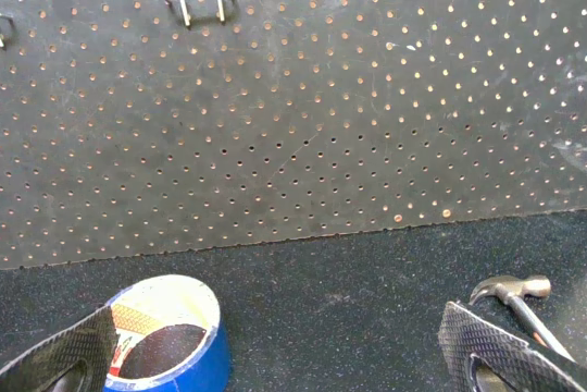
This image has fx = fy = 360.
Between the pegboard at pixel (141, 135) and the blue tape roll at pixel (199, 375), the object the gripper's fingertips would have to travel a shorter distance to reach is the blue tape roll.
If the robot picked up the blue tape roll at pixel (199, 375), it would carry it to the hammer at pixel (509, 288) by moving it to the right in the frame.
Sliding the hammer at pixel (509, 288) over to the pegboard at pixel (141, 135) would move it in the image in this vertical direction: up.
